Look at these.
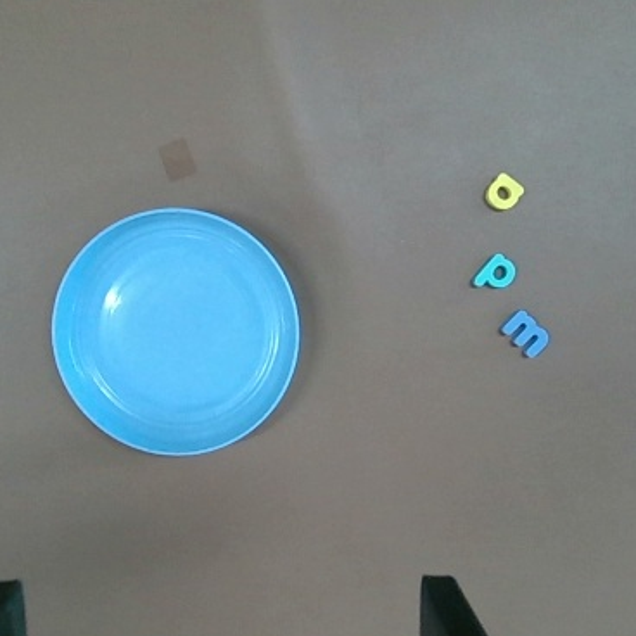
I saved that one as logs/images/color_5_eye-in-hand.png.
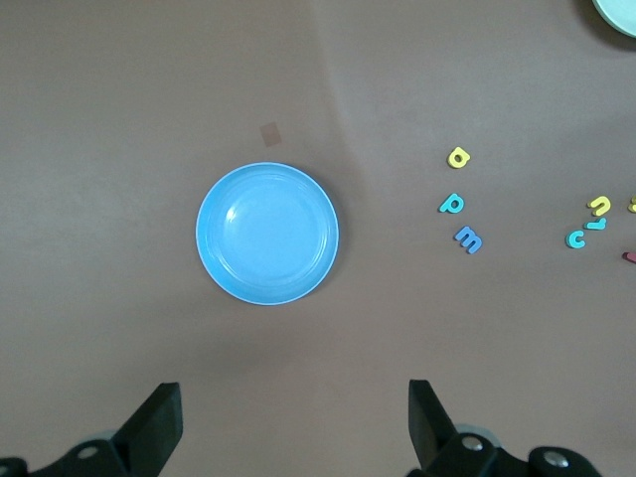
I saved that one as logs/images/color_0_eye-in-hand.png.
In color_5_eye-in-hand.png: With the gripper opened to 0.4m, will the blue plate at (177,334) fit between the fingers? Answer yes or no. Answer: yes
